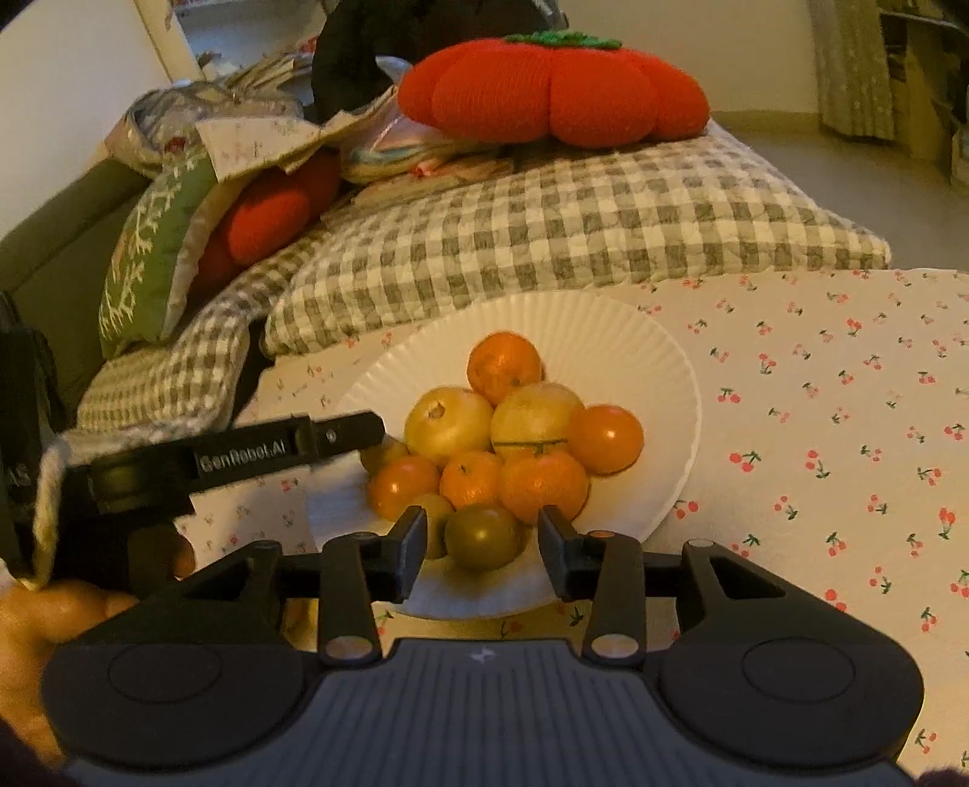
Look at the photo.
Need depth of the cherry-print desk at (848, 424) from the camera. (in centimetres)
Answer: 19.1 centimetres or so.
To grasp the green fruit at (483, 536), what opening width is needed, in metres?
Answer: Probably around 0.034 metres.
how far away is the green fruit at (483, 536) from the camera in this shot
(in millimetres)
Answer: Estimated at 173 millimetres.
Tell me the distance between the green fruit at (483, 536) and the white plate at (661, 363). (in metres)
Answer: My estimate is 0.123 metres.
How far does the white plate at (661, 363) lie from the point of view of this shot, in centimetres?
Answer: Somewhere near 21.4 centimetres.
